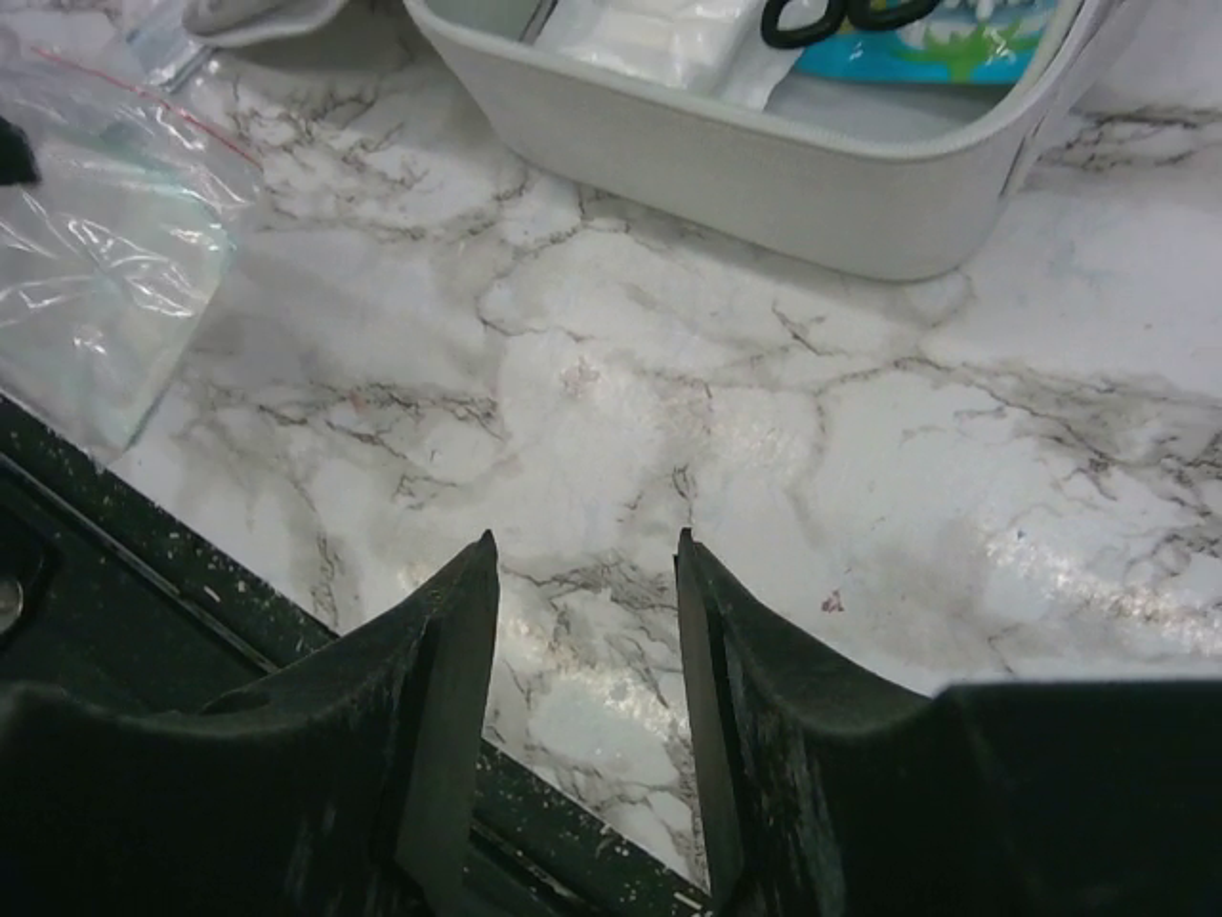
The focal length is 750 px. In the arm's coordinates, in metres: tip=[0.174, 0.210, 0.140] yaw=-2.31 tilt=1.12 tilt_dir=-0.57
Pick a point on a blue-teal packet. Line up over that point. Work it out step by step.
Blue-teal packet: at (961, 48)
Where the gripper would land: (715, 592)
Error right in the image: about 0.097 m
Error up in the image: about 0.177 m
Image right, in the arm's axes = (cos(yaw), sin(yaw)) = (cos(-2.31), sin(-2.31)) = (-0.674, -0.739)
Image up, in the arm's axes = (-sin(yaw), cos(yaw)) = (0.739, -0.674)
Move = error right * image right + error up * image up = 0.097 * (-0.674, -0.739) + 0.177 * (0.739, -0.674) = (0.065, -0.191) m
Goal = tip + move = (0.174, 0.210) + (0.065, -0.191) = (0.239, 0.019) m
Distance to move = sqrt(0.065^2 + (-0.191)^2) = 0.202 m
Lined up before moving (within 0.02 m)? 0.202 >= 0.02, so no
